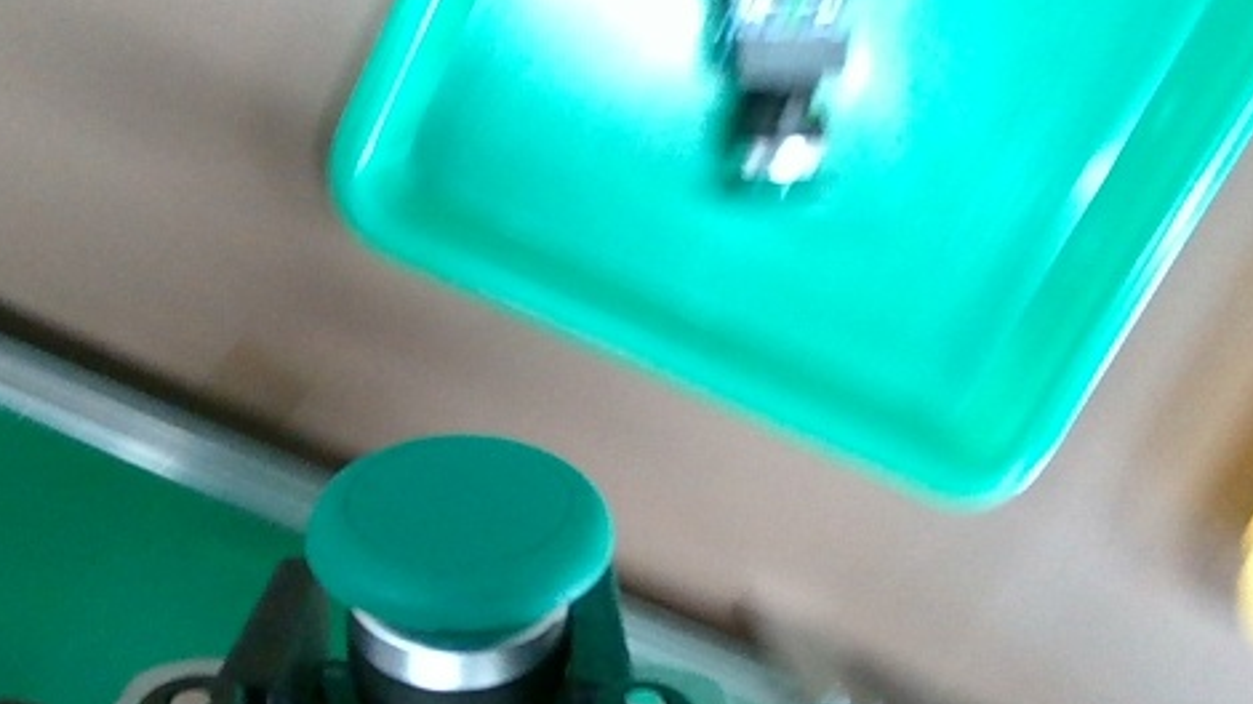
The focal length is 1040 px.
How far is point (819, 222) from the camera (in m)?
0.341
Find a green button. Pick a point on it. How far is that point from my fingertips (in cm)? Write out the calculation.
Where the fingertips would meet: at (451, 625), depth ≈ 16.4 cm
Green button: at (449, 537), depth ≈ 12.7 cm
Ahead = object depth - fingertip depth = 12.7 - 16.4 = -3.7 cm
Right of the fingertips ≈ 0.2 cm
Down from the fingertips ≈ -2.4 cm
Straight-line distance = sqrt(ahead^2 + right^2 + down^2) = sqrt((-3.7)^2 + 0.2^2 + (-2.4)^2) = 4.4 cm
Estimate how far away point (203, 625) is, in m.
0.287
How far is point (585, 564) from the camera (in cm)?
12.4
